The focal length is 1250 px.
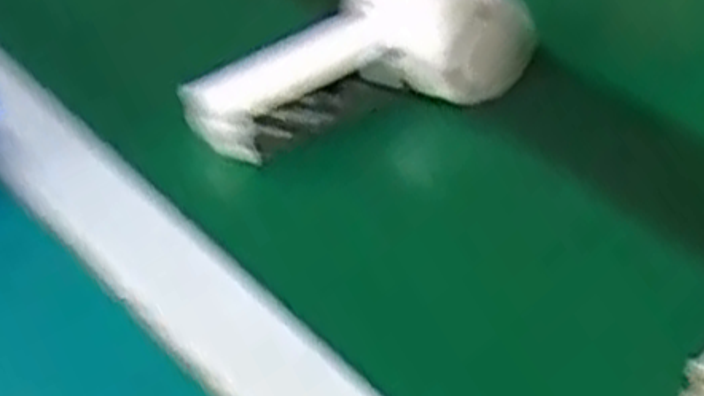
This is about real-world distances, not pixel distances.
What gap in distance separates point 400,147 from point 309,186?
2.07 inches

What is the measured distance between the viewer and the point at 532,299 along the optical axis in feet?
2.226

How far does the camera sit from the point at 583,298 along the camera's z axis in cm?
69.3

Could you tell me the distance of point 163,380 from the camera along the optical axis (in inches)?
21.68

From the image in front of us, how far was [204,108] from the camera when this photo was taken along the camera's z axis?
0.563 m

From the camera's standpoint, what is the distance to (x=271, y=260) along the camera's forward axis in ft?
1.919

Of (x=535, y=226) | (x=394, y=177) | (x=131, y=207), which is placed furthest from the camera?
(x=535, y=226)

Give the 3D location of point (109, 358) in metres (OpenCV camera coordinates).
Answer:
(-0.100, 0.066, 0.517)

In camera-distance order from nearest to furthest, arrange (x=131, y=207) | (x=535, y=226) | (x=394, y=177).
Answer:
(x=131, y=207) → (x=394, y=177) → (x=535, y=226)

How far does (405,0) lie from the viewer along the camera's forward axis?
631 mm

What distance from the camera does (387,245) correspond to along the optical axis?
2.028ft

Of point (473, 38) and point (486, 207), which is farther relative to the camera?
point (486, 207)

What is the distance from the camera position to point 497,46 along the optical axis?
1.978 feet

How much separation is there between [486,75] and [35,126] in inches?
8.57

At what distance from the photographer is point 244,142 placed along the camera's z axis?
1.842 ft

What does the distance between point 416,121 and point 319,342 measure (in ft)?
0.393

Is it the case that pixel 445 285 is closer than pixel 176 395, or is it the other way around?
pixel 176 395

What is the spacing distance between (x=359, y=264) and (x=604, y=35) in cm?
48.1

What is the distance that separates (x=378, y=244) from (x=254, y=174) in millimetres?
82

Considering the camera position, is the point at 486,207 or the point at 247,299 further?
the point at 486,207

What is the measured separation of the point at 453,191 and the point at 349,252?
0.065m

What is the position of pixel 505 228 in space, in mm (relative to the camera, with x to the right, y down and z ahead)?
(81, 16, 658)

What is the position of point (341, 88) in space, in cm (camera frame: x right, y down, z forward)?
(-0.5, -5.0, 57.2)
